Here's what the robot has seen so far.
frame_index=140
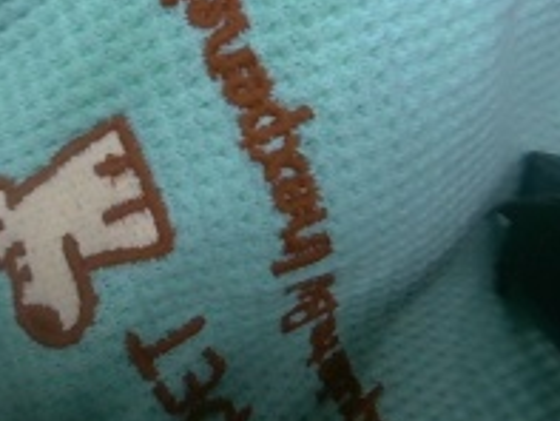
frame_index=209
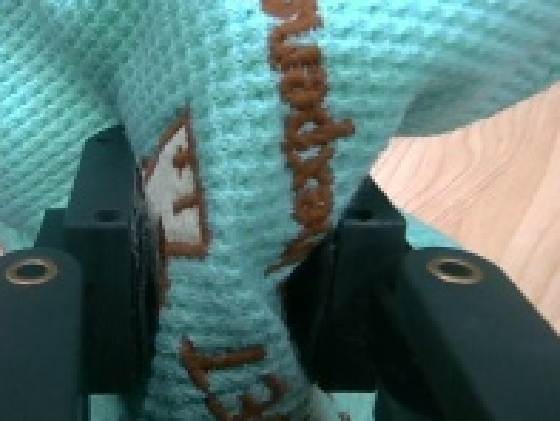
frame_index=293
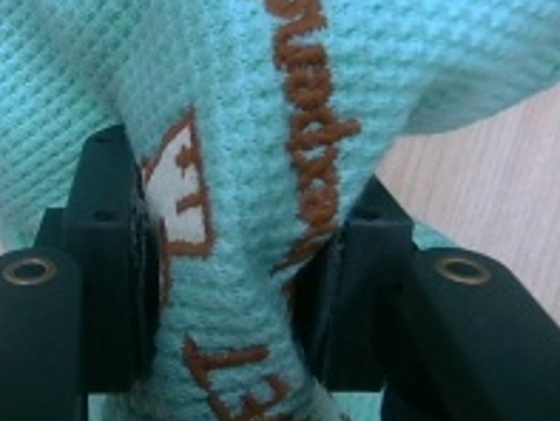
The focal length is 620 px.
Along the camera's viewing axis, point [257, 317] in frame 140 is 84 mm out.
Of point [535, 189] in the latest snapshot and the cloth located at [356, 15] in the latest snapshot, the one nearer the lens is the cloth located at [356, 15] in the latest snapshot.
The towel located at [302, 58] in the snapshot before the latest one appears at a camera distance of 71 mm.
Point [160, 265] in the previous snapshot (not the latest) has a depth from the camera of 82 mm.
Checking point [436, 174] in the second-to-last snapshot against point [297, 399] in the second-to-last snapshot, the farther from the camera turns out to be point [436, 174] in the second-to-last snapshot.
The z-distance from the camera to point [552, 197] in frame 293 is 189 mm.
